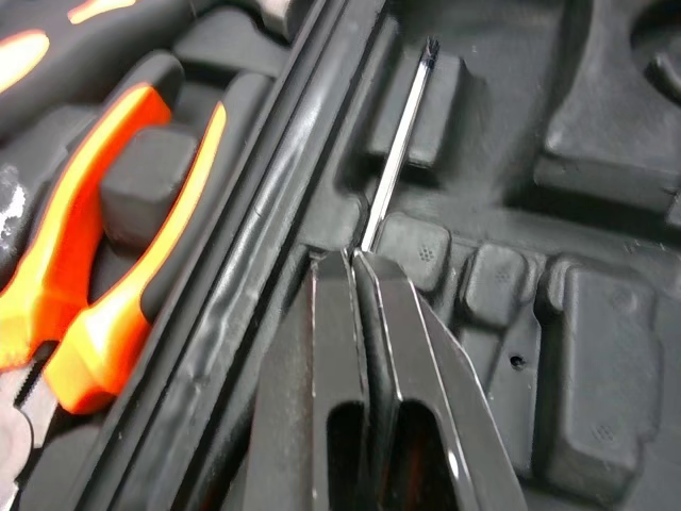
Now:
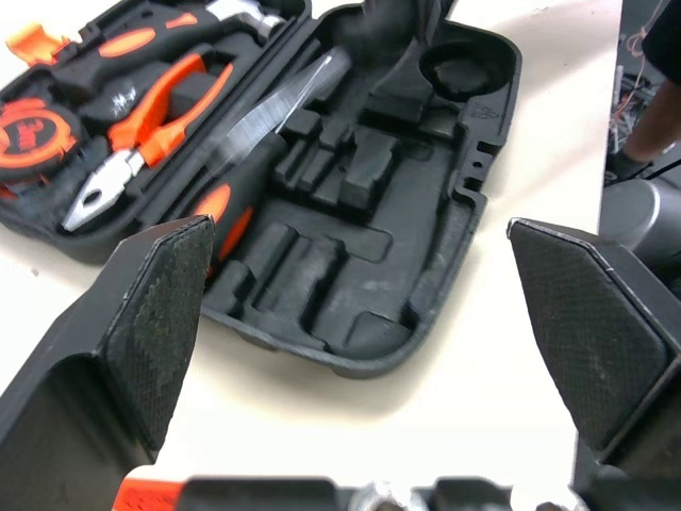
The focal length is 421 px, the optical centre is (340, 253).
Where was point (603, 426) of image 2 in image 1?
on the gripper
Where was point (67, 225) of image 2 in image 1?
out of view
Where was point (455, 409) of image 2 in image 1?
out of view
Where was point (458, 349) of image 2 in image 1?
out of view
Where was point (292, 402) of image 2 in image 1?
out of view
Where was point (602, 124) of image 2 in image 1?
out of view
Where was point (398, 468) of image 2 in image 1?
out of view
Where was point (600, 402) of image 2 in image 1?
on the gripper
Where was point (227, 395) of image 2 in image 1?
out of view
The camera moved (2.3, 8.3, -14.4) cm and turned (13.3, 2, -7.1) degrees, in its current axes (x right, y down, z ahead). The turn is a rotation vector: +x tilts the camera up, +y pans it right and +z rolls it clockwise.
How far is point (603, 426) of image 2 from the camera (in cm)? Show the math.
Match in image 1: it moves with the camera, so can't triangulate
Estimated depth ≈ 6.7 cm
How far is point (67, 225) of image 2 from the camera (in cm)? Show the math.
Match in image 1: out of view, so can't triangulate
Estimated depth ≈ 21.4 cm
